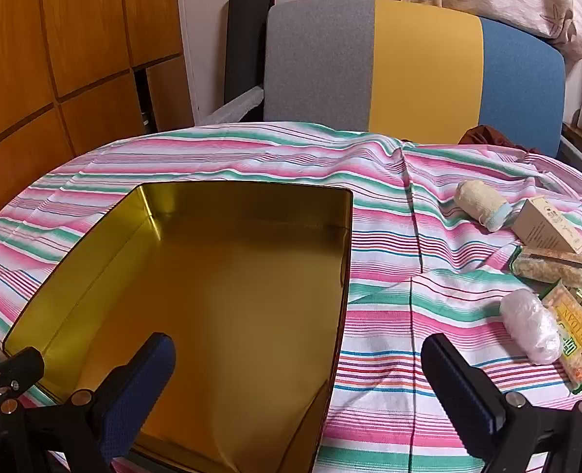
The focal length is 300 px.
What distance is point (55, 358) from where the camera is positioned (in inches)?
7.92

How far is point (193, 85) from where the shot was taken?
50.84 inches

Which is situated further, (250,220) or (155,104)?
(155,104)

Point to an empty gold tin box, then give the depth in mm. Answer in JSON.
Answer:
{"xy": [217, 295], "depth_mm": 267}

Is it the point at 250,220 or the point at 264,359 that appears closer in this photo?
the point at 264,359

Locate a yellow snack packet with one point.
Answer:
(581, 346)

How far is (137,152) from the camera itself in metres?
0.55

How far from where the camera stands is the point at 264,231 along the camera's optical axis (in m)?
0.33

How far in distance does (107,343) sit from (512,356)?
362 mm

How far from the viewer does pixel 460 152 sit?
433 mm

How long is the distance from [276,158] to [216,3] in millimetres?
1103

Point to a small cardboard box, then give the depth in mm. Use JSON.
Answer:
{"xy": [547, 226], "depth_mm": 250}

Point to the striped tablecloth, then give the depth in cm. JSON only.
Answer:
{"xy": [377, 343], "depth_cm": 21.1}

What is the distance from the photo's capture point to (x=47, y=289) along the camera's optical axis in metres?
0.21

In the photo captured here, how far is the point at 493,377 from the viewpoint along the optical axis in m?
0.18

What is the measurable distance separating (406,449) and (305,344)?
11.3cm

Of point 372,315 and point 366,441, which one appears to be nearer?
point 366,441

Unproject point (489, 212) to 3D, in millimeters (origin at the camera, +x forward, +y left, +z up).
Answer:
(296, -235, 30)

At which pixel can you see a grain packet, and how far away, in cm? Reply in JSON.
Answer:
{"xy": [552, 271], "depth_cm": 21.5}

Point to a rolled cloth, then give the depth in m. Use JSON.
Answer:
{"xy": [481, 202], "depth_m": 0.304}

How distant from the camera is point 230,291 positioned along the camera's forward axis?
0.883 ft

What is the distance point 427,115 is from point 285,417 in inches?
37.56

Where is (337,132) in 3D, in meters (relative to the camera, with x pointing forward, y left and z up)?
(0.513, -0.083, 0.188)
